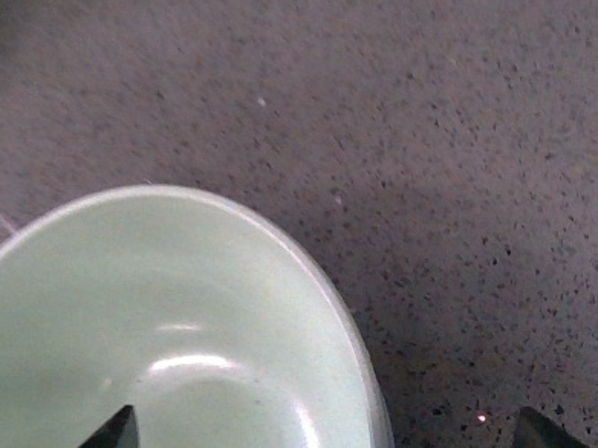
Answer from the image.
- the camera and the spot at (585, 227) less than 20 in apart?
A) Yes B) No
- A
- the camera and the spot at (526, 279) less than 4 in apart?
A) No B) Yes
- A
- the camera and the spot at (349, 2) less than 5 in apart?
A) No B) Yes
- A
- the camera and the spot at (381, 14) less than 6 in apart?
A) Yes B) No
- B
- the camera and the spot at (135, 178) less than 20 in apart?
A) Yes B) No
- A
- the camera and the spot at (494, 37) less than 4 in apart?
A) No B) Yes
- A
